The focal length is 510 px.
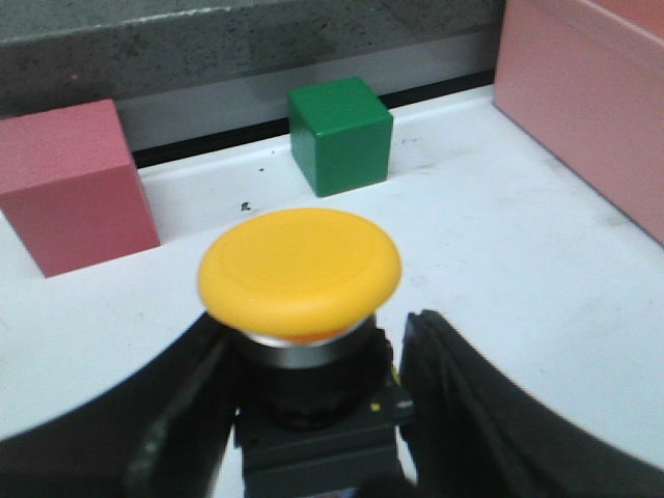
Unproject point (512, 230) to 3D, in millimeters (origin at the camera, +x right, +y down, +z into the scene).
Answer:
(103, 3, 293)

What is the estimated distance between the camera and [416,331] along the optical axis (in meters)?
0.11

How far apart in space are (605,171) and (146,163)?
283mm

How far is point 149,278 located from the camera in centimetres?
26.5

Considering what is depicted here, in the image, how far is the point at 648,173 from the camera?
0.27 meters

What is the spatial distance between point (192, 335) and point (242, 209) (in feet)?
0.68

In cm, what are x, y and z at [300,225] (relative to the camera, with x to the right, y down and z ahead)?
(-0.7, 0.0, 11.2)

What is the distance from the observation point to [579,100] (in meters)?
0.30

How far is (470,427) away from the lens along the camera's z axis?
0.08m

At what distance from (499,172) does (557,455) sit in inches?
11.06

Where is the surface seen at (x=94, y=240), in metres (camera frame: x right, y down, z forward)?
(-0.120, 0.007, 0.259)

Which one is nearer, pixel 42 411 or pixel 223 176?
pixel 42 411

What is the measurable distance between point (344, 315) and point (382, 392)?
2.7 centimetres

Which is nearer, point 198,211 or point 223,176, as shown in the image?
point 198,211

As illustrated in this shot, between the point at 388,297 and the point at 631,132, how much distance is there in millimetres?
238

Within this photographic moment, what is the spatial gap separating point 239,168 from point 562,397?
222mm

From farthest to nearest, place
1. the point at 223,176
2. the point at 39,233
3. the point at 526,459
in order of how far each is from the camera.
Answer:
the point at 223,176, the point at 39,233, the point at 526,459

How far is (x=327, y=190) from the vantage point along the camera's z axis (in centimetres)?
30.8

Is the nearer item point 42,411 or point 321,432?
point 321,432

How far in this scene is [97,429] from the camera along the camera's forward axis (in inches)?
2.72

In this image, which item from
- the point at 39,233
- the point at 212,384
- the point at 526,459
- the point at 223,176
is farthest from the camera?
the point at 223,176

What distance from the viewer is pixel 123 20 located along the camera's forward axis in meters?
0.27

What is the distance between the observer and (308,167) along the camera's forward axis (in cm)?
30.7
